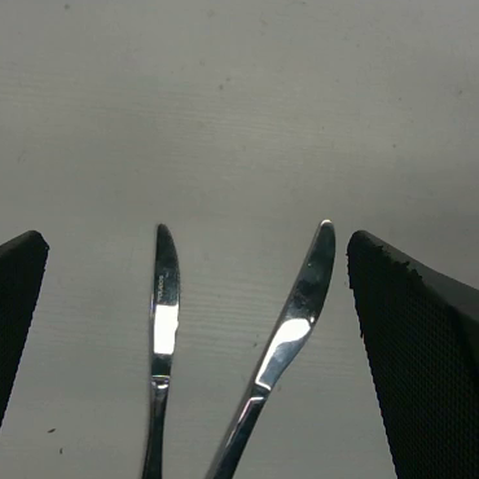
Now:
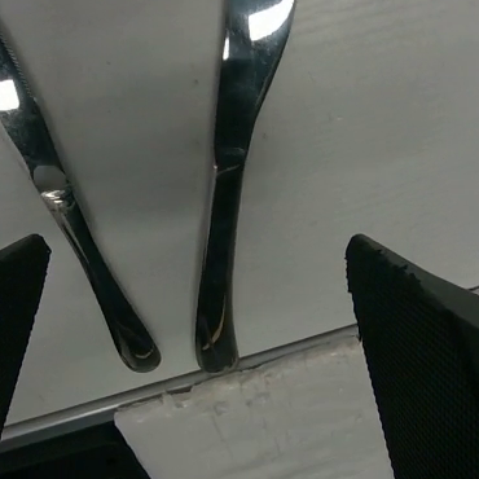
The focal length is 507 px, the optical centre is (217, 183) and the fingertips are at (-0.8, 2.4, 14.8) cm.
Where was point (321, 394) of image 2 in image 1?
out of view
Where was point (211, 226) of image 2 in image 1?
[233, 435]
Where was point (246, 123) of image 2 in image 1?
[275, 374]
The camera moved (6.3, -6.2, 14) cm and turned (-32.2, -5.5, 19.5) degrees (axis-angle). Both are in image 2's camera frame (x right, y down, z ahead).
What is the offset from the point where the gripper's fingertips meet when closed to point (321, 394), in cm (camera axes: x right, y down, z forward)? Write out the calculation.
Same point in image 1: out of view, so can't triangulate
Estimated depth ≈ 25.2 cm
Right of the camera = (x - centre x) × depth / focal length = (321 - 217) × 25.2 / 507 = 5.2 cm
Down from the camera = (y - centre y) × depth / focal length = (394 - 183) × 25.2 / 507 = 10.5 cm
Offset = (right, down, depth) - fingertips = (5.2, 10.5, 25.2) - (-0.8, 2.4, 14.8) = (6.0, 8.1, 10.4) cm
Between the fingers? no
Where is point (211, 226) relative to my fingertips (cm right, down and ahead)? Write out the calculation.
Same point in image 1: (233, 435)
Lens distortion: small
With the camera's turn undone = (233, 435) rotated by (32.2, 5.5, -19.5) degrees = (308, 112)
Shift in y = 112 - 226 = -114 px
Pixels from centre = 112 - 183 = -71 px
Depth = (focal length × move down - pixels from centre × move ahead) / shift = (507 × (-6.2) - (-71) × 14) / (-114) = (-3143.4 - (-994)) / (-114) = -2149.4 / (-114) = 18.9 cm
Right of the camera = (x - centre x) × depth / focal length = (211 - 217) × 18.9 / 507 = -0.2 cm
Down from the camera = (y - centre y) × depth / focal length = (226 - 183) × 18.9 / 507 = 1.6 cm
Offset = (right, down, depth) - fingertips = (-0.2, 1.6, 18.9) - (-0.8, 2.4, 14.8) = (0.6, -0.8, 4.1) cm
Between the fingers? no
